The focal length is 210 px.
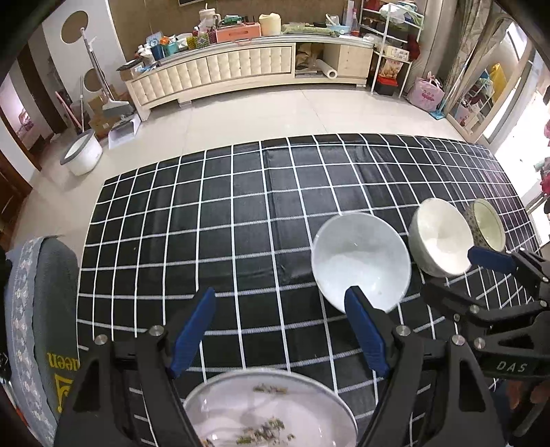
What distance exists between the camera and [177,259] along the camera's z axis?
0.259 meters

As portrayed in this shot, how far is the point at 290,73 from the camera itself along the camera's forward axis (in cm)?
112.8

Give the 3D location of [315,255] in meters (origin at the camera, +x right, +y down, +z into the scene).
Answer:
(0.036, 0.024, 0.203)

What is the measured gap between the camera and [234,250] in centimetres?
26.4

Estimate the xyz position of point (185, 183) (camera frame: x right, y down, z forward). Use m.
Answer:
(-0.152, -0.077, 0.315)

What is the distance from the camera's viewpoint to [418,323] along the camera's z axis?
0.212 metres

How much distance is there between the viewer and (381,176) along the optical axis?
31.7 cm

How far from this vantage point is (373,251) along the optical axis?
232mm

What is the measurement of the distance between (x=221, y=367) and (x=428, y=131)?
166.3 centimetres

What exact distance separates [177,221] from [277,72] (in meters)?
1.334

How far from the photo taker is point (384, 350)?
0.213 ft

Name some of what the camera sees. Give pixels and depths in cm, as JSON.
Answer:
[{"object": "patterned plate", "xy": [272, 409], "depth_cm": 15.8}]

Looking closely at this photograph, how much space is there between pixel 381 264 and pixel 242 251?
0.562 feet

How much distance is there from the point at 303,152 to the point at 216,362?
0.336m

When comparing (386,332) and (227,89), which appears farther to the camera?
(227,89)

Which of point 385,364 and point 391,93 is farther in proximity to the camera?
point 391,93

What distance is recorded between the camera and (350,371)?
0.636 feet

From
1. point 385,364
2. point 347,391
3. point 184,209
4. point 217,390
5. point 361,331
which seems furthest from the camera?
point 184,209
